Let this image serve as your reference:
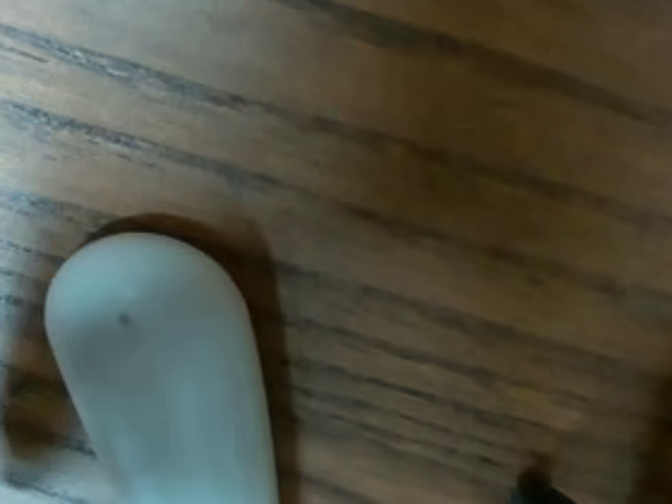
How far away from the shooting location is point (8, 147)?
0.076 meters

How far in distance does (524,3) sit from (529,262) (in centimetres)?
2.6

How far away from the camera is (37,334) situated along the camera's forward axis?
8.7 centimetres

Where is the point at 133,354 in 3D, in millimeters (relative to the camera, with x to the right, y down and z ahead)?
(-21, 11, 80)

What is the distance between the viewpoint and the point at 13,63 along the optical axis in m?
0.072

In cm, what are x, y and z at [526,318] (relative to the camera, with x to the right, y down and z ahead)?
(2.0, 0.7, 8.6)

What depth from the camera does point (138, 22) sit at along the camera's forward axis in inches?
2.78

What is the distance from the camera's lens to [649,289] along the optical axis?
0.278 ft

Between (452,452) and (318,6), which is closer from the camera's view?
(318,6)

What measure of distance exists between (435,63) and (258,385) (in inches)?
1.57

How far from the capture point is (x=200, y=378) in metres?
0.082

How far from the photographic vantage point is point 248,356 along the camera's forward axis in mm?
85

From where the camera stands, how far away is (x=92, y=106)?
0.074 m

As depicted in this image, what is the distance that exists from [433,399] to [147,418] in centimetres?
3.3

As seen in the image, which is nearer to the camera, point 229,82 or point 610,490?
point 229,82

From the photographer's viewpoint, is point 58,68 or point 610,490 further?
point 610,490

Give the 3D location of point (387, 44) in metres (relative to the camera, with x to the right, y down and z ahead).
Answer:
(0.004, -0.019, 0.072)

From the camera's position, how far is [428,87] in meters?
0.074

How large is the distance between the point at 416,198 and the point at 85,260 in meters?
0.034

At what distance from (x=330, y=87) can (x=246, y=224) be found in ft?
0.055
